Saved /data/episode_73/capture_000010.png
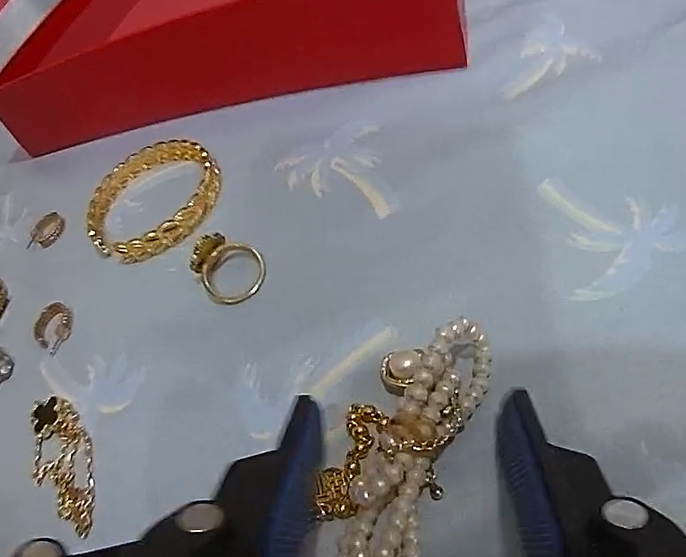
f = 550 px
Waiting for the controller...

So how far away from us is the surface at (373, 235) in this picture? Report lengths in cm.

16.8

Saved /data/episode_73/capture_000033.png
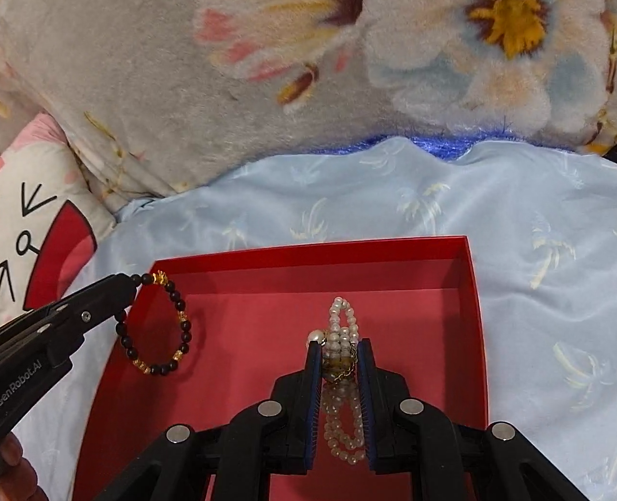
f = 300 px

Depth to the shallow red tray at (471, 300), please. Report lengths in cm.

13.3

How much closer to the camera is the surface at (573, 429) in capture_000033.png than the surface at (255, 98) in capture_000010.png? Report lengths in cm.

13.9

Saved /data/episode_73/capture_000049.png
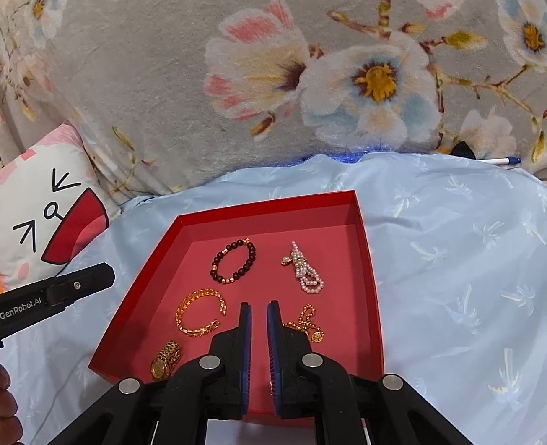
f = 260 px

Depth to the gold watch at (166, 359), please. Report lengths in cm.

19.9

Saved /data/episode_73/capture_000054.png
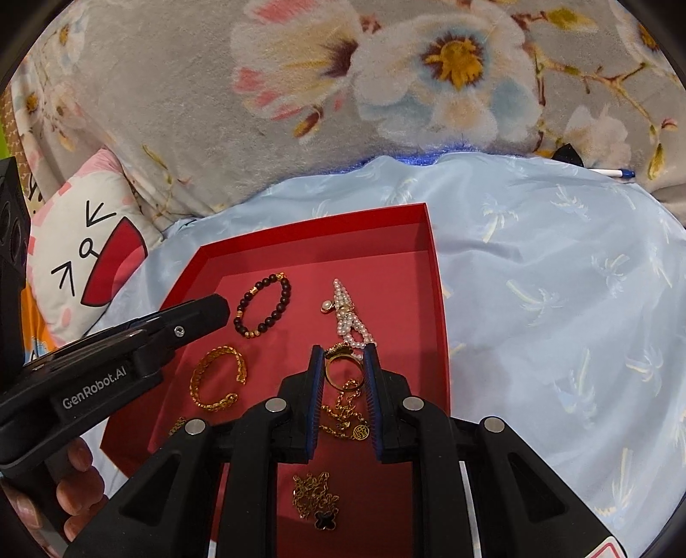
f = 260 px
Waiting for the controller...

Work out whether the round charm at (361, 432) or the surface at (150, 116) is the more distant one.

surface at (150, 116)

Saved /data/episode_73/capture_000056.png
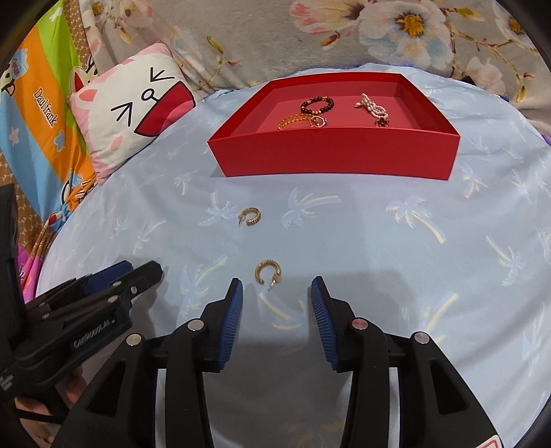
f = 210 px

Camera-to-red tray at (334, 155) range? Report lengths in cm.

17.5

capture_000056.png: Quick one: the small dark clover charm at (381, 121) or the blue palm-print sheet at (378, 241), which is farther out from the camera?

small dark clover charm

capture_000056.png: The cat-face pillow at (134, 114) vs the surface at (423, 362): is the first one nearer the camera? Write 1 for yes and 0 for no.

0

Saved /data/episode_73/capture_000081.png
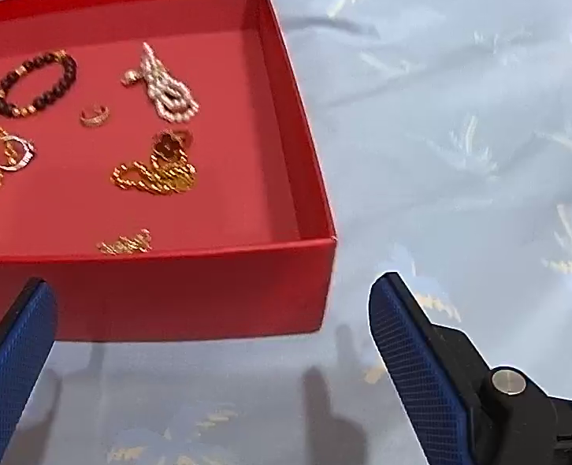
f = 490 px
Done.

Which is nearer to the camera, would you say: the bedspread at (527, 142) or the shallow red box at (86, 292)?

shallow red box

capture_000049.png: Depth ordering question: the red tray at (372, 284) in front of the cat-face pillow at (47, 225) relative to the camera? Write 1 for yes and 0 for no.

1

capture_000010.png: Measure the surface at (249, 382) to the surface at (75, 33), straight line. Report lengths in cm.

28.0

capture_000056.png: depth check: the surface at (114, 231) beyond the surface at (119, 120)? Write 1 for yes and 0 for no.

0

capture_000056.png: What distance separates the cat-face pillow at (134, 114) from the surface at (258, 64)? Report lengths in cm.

34.1

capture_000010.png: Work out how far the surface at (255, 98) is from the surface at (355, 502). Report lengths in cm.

17.2

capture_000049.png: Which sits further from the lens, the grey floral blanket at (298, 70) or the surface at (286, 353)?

grey floral blanket at (298, 70)

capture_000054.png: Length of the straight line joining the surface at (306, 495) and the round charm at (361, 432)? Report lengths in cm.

5.3

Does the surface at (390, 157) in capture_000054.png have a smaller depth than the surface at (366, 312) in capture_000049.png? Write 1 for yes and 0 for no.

0

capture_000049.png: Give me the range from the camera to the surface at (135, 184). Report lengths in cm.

54.6

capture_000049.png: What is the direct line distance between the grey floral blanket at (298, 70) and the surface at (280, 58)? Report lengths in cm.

3.2

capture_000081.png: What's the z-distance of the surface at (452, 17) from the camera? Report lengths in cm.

31.0

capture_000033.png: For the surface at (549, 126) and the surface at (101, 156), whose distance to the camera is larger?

surface at (101, 156)

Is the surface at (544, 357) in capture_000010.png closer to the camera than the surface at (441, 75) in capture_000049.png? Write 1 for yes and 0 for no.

1

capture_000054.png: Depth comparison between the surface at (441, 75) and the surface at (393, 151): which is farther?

surface at (393, 151)

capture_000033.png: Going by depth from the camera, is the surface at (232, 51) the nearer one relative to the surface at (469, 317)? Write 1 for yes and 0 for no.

0

